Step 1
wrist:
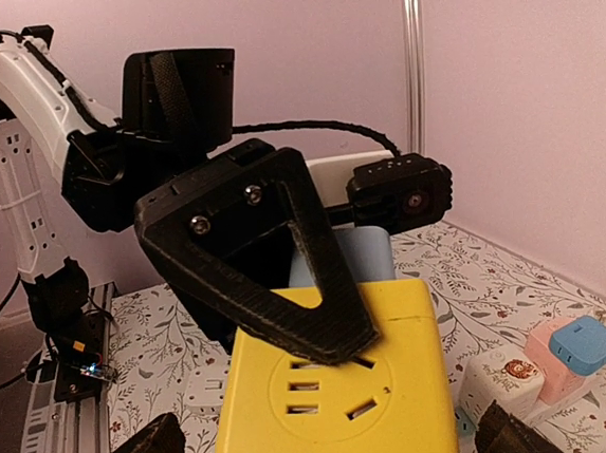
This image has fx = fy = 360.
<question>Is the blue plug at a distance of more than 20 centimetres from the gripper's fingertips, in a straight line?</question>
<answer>yes</answer>
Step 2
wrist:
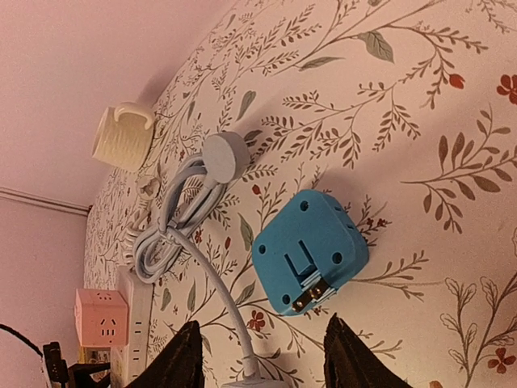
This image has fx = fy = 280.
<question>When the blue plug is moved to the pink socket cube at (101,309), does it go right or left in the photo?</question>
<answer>left</answer>
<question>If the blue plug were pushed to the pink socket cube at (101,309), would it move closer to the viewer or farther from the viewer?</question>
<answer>farther</answer>
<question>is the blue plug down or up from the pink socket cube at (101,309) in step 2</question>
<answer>up</answer>
